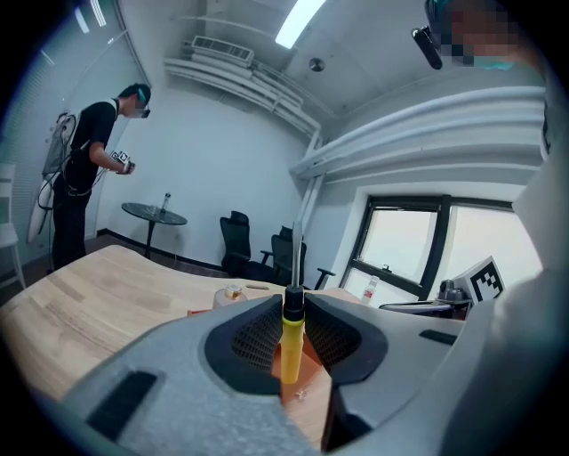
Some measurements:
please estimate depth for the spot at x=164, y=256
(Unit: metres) 1.58
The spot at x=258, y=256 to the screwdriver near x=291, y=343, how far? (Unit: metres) 2.21
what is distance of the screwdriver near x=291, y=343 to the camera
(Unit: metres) 0.09
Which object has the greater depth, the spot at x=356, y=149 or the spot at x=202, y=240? spot at x=202, y=240
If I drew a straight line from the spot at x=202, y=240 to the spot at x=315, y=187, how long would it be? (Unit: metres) 1.87
